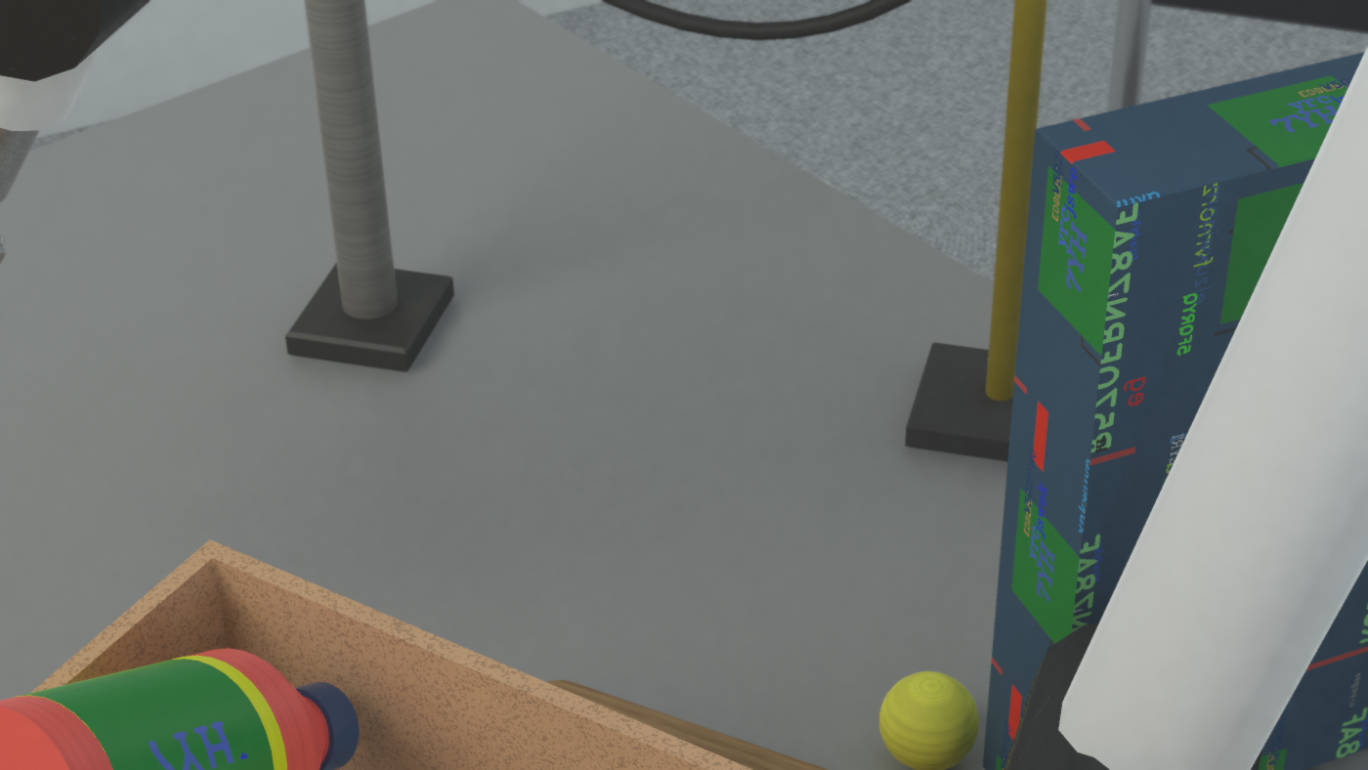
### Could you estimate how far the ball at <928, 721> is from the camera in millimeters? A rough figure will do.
926mm

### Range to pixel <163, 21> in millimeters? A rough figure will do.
3169mm

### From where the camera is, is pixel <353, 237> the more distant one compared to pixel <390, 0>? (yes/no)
no

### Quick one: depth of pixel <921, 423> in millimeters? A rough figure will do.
1112mm

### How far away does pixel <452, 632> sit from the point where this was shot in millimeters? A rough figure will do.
1022mm

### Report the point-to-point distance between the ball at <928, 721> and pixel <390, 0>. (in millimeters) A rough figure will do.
2528mm

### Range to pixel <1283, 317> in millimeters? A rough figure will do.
642mm

